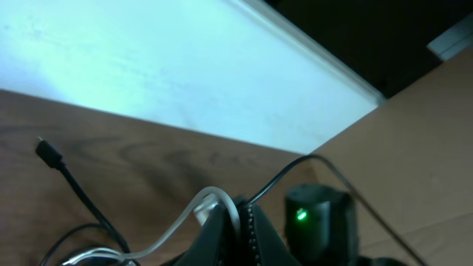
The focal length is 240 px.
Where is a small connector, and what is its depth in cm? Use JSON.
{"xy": [46, 152], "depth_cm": 42.7}
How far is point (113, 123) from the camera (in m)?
0.55
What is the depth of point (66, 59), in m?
0.42
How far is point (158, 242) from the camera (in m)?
0.46
